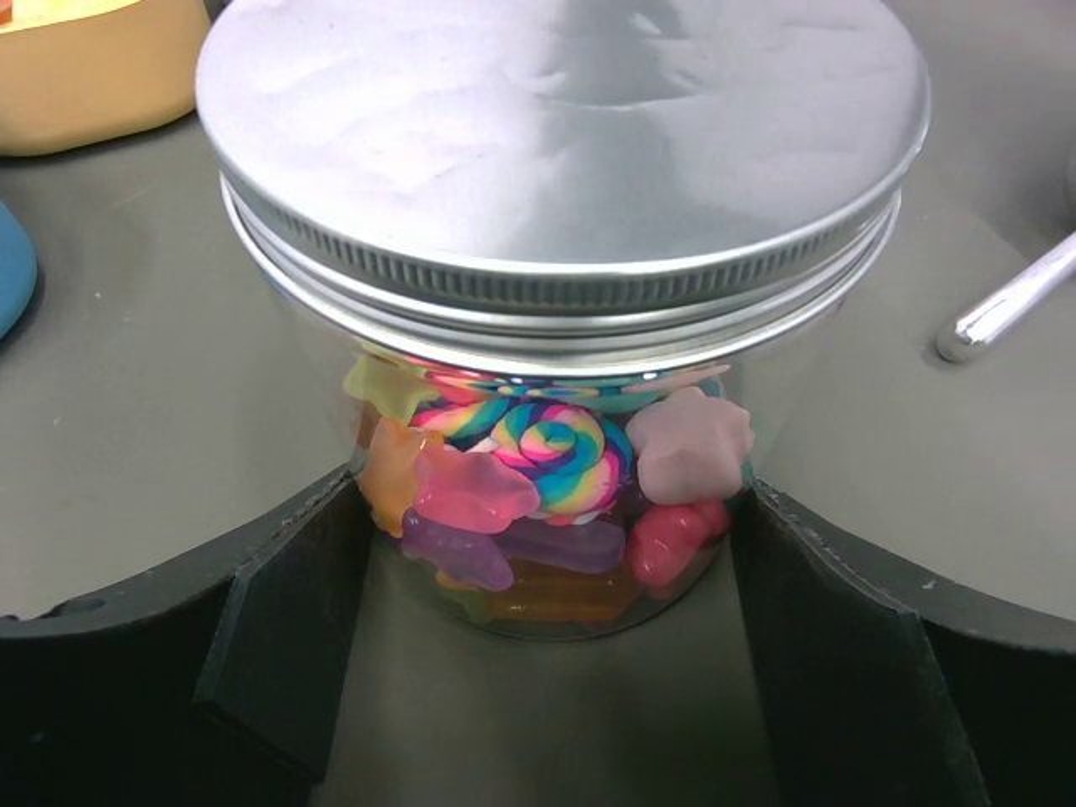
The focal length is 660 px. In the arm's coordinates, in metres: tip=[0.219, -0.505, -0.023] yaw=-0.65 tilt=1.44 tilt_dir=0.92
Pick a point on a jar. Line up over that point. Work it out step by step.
Jar: pixel (555, 234)
Where the gripper would land: (550, 489)
Gap right in the picture: about 0.002 m
Gap up in the picture: about -0.013 m (measured parallel to the ground, though from here the point appears above the landing spot)
Picture right, in the arm's axes = (cos(yaw), sin(yaw)) = (cos(-0.65), sin(-0.65)) = (0.796, -0.605)
Picture up, in the arm's axes = (-sin(yaw), cos(yaw)) = (0.605, 0.796)
Move = gap right * picture right + gap up * picture up = 0.002 * (0.796, -0.605) + (-0.013) * (0.605, 0.796) = (-0.006, -0.012) m
Target = tip + move = (0.219, -0.505) + (-0.006, -0.012) = (0.213, -0.517) m
Length of the move = sqrt((-0.006)^2 + (-0.012)^2) = 0.013 m
Lined up before the move (within 0.02 m)? 0.013 < 0.02, so yes
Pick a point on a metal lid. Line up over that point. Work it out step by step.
Metal lid: pixel (513, 180)
Where the gripper would land: (550, 489)
Gap right in the picture: about -0.002 m
Gap up in the picture: about -0.006 m (measured parallel to the ground, though from here the point appears above the landing spot)
Picture right, in the arm's axes = (cos(yaw), sin(yaw)) = (cos(-0.65), sin(-0.65)) = (0.796, -0.605)
Picture up, in the arm's axes = (-sin(yaw), cos(yaw)) = (0.605, 0.796)
Move = gap right * picture right + gap up * picture up = -0.002 * (0.796, -0.605) + (-0.006) * (0.605, 0.796) = (-0.005, -0.004) m
Target = tip + move = (0.219, -0.505) + (-0.005, -0.004) = (0.214, -0.509) m
Length of the move = sqrt((-0.005)^2 + (-0.004)^2) = 0.006 m
Lined up before the move (within 0.02 m)? 0.006 < 0.02, so yes
